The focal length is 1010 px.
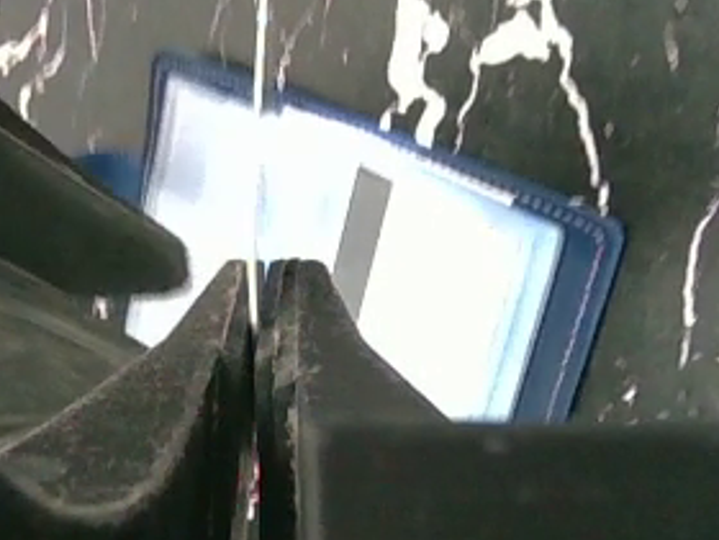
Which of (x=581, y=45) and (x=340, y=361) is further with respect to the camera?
(x=581, y=45)

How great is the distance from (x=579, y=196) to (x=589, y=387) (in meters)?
0.047

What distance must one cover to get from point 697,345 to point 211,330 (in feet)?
0.506

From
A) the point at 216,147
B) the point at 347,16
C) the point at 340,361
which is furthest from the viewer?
the point at 216,147

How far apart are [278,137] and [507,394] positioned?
10.0 cm

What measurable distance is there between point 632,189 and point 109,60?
192 millimetres

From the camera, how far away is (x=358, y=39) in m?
0.277

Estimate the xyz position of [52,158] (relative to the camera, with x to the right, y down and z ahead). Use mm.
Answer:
(-72, -26, 233)

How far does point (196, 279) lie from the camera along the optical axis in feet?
1.067

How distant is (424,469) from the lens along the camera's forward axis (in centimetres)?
3.5

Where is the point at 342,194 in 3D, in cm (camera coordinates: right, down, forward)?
(-0.5, -2.1, 27.7)

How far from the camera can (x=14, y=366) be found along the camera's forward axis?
0.676 ft

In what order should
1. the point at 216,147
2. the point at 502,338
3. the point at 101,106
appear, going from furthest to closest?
1. the point at 101,106
2. the point at 216,147
3. the point at 502,338

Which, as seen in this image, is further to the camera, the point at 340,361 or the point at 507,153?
the point at 507,153

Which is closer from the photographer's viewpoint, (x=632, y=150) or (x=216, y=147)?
(x=632, y=150)

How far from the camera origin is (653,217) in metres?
0.235

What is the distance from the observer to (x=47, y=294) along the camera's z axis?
202 mm

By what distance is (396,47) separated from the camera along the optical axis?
0.885 ft

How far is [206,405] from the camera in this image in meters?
0.091

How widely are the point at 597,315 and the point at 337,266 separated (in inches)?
2.88

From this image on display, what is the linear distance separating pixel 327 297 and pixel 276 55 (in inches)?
7.19

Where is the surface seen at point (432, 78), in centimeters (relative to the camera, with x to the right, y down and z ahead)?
(1.9, -5.1, 26.5)

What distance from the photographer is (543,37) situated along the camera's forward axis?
0.243 meters
